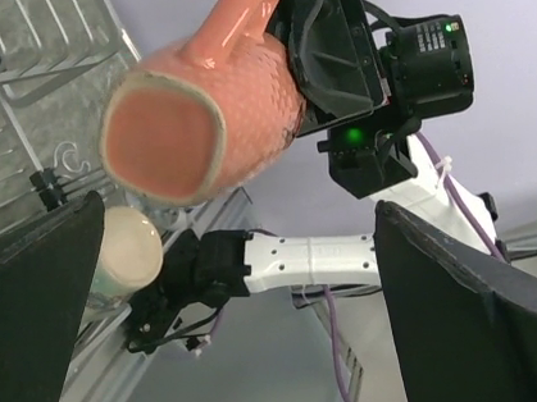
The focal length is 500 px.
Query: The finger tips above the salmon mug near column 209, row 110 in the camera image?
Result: no
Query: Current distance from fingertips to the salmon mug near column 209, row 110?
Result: 3.1 cm
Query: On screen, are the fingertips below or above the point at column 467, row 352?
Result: above
